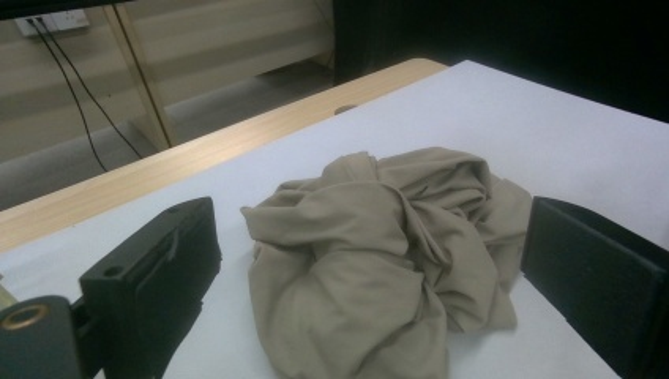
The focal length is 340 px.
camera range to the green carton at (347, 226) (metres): Green carton not found
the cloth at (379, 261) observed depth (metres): 0.201
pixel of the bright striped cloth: Not in view
